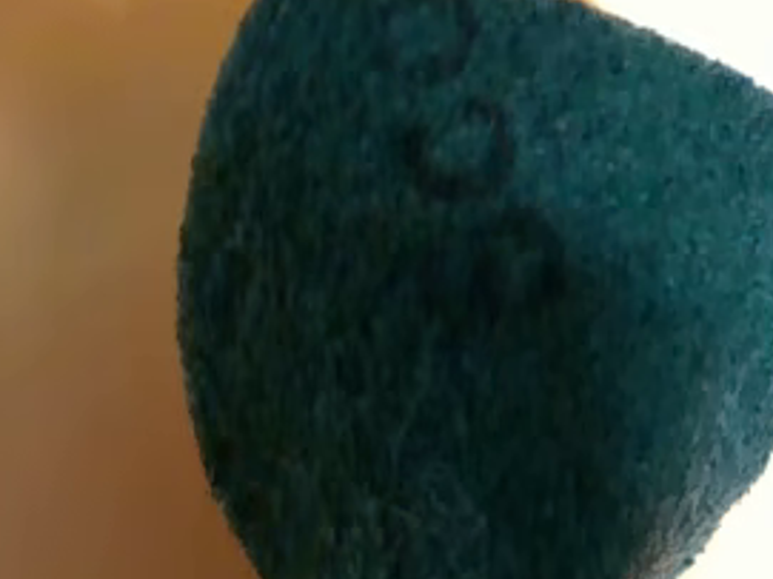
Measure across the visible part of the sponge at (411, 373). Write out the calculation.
True size ~ 5.5 cm
Edge pixels: (186, 234), (698, 551)
Apparent size = sqrt((698 - 186)**2 + (551 - 234)**2) = 602 px
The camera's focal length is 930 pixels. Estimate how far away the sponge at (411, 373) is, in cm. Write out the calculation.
Depth = focal length * true size / apparent size = 930 * 5.5 / 602 = 8.5 cm
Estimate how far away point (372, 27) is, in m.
0.082
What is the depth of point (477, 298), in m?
0.081
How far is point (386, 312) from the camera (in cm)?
8.2
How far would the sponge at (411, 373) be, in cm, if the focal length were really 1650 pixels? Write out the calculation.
Depth = focal length * true size / apparent size = 1650 * 5.5 / 602 = 15.1 cm
